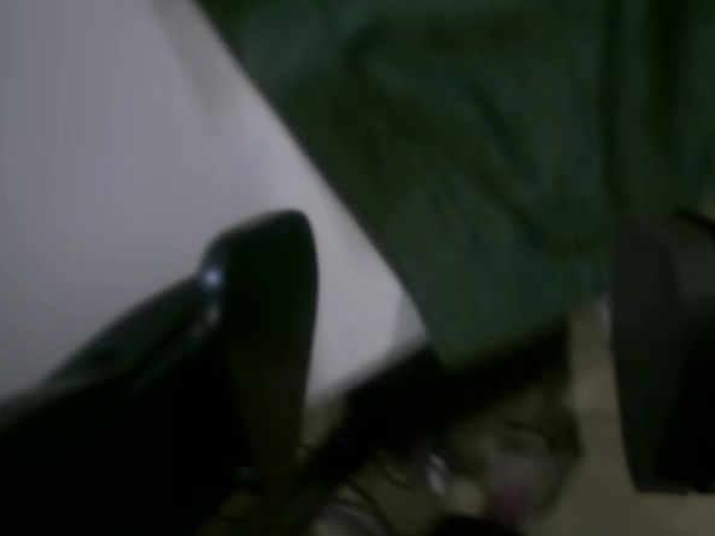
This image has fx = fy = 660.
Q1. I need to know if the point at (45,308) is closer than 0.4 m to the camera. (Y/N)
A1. Y

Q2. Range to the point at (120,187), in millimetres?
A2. about 208 mm

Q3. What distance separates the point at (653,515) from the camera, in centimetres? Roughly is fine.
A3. about 93 cm

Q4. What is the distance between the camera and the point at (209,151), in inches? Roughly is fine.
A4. about 7 in

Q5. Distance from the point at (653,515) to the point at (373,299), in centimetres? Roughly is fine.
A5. about 94 cm

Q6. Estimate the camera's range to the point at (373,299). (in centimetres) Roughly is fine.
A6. about 18 cm

